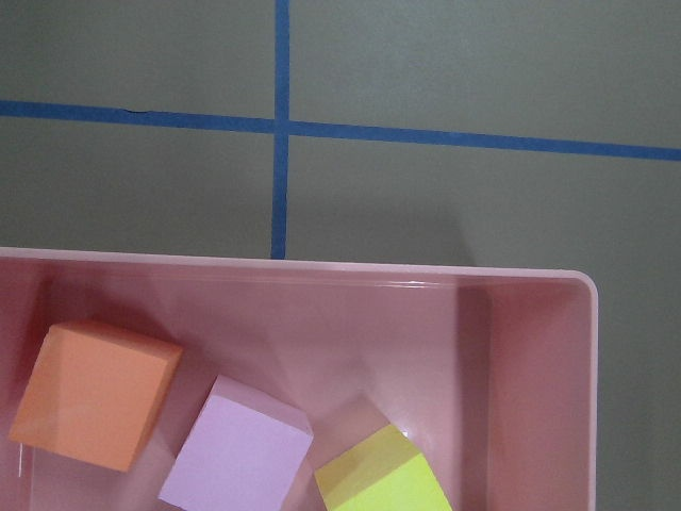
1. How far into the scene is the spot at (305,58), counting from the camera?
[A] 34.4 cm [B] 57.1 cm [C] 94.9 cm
A
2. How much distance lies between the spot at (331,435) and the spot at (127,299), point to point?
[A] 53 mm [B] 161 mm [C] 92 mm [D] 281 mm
B
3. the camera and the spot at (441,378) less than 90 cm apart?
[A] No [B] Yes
B
